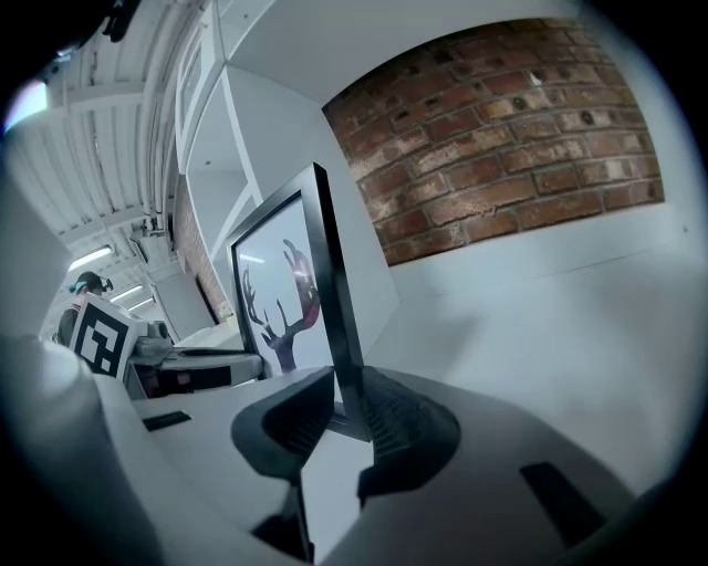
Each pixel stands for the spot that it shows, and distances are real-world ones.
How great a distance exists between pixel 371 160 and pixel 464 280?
0.34m

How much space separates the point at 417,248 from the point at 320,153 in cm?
29.0

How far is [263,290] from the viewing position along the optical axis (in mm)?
135

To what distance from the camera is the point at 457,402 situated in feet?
0.38

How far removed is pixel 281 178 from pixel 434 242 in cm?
33.5

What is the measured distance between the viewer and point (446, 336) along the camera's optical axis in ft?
0.64

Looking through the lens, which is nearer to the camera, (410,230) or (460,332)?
(460,332)

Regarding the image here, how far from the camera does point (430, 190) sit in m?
0.32

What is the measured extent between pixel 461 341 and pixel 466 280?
0.489ft

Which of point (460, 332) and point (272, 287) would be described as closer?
point (272, 287)

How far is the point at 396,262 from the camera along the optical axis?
422 millimetres

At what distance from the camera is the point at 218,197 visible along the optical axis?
320mm

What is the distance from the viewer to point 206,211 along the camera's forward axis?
0.30 metres

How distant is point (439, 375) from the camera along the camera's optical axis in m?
0.15

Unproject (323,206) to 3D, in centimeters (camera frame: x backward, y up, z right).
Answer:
(-10.4, 5.3, -1.8)

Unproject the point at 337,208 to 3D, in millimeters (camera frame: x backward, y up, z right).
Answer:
(-239, 117, -19)

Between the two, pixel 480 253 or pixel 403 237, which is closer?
pixel 480 253

